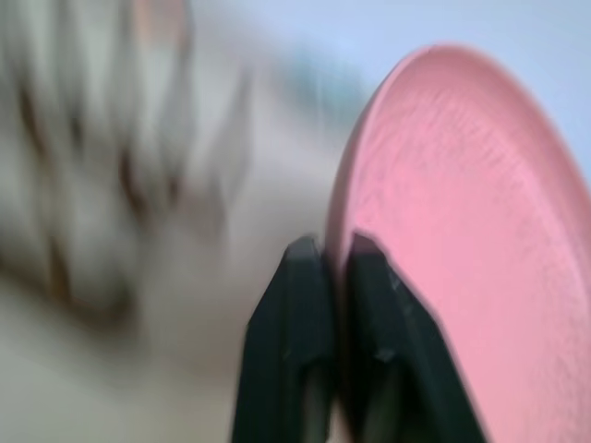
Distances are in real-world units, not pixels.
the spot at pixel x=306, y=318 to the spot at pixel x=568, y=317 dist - 0.193 m.
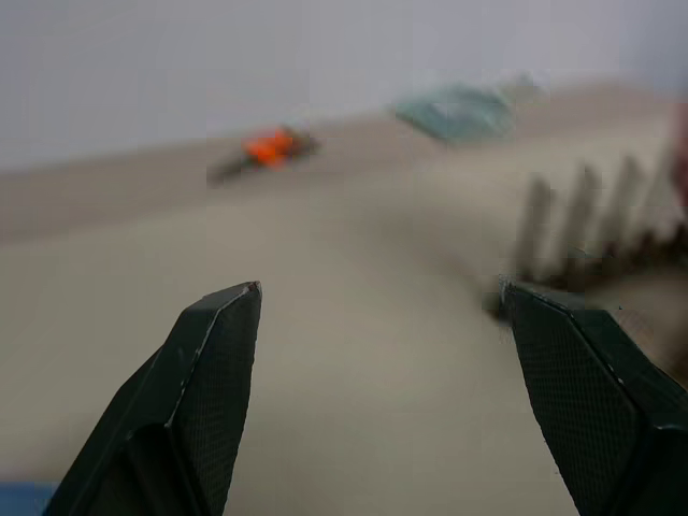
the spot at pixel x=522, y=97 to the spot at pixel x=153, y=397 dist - 0.769 m.
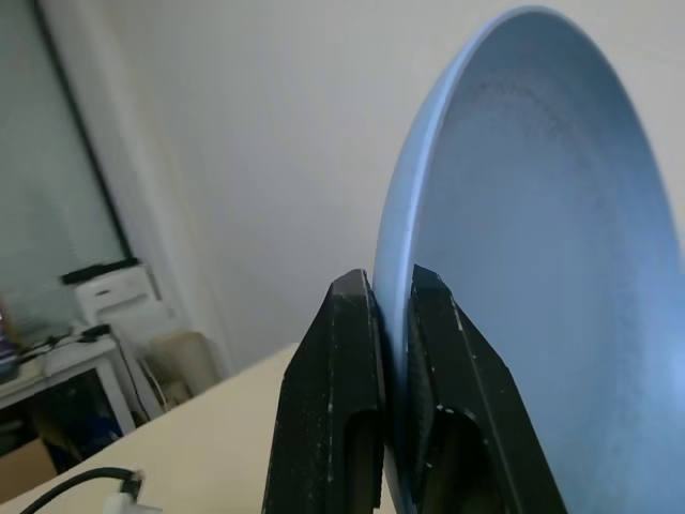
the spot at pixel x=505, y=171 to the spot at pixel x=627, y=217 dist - 0.092 m.
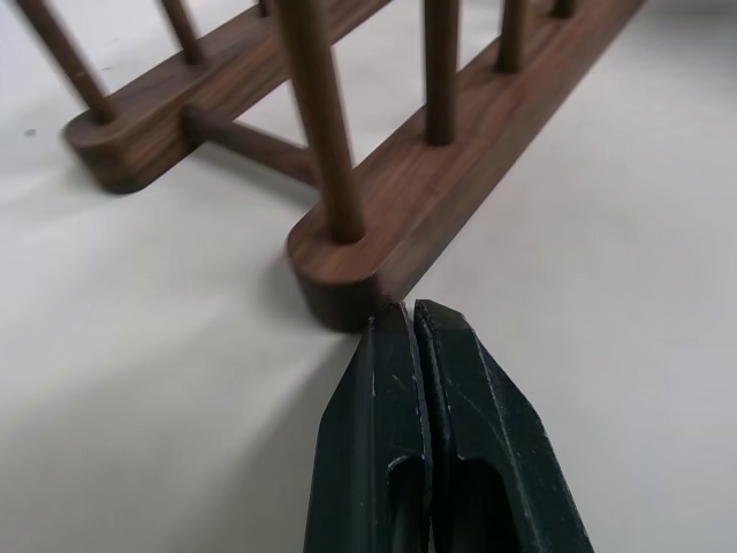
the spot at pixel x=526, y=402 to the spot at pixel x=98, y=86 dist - 0.148 m.
